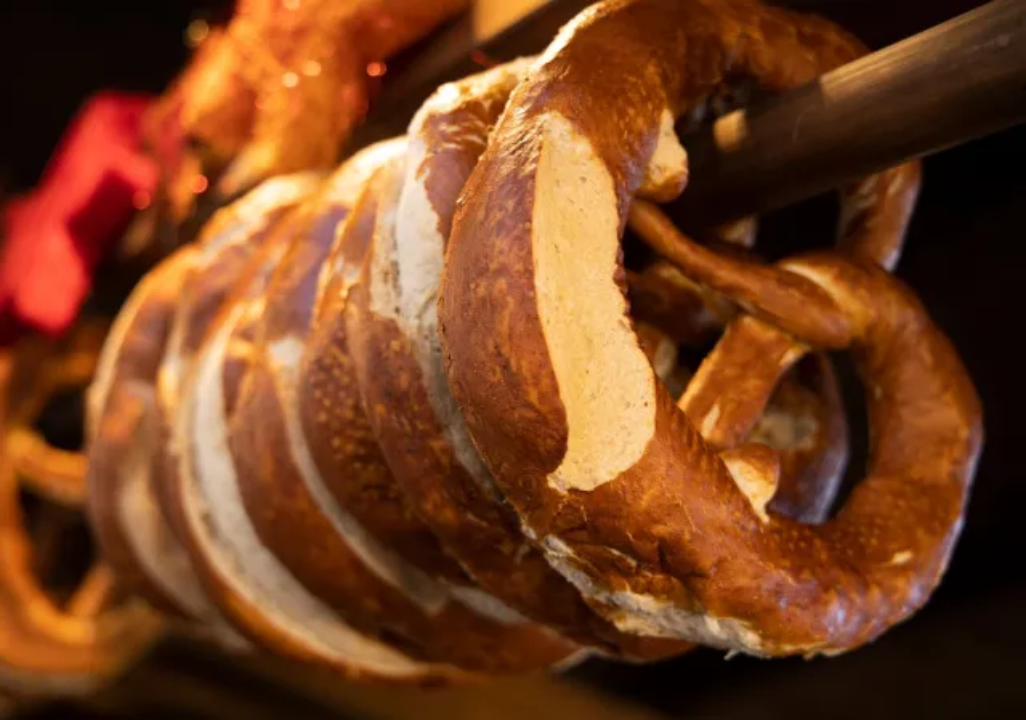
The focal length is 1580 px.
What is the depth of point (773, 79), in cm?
39.1
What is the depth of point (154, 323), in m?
0.561
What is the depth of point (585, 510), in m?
0.350
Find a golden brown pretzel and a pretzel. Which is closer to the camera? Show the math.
Golden brown pretzel: at (424, 384), depth ≈ 38.8 cm
Pretzel: at (311, 497), depth ≈ 44.0 cm
Comparison: 38.8 < 44.0
Answer: golden brown pretzel
